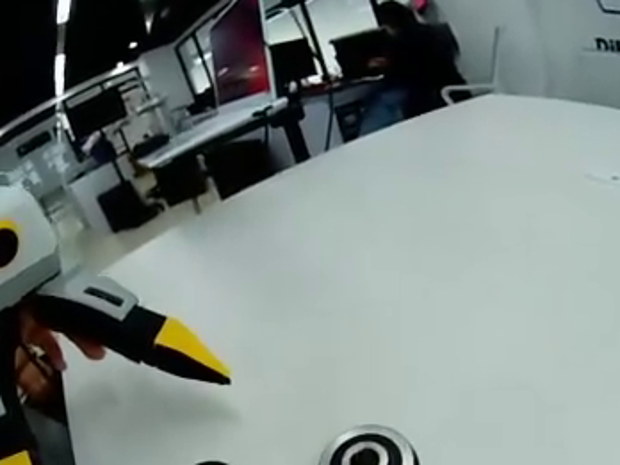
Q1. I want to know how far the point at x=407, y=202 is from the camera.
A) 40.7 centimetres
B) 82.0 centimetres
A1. A

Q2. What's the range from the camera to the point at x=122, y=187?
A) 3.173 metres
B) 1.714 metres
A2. A

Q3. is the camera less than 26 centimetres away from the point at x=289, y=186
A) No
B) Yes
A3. A

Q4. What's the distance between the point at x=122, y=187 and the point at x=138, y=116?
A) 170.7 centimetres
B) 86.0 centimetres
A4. B

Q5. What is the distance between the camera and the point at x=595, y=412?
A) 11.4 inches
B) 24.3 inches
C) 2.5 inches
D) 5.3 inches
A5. D

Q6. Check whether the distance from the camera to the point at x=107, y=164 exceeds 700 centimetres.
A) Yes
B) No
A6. B

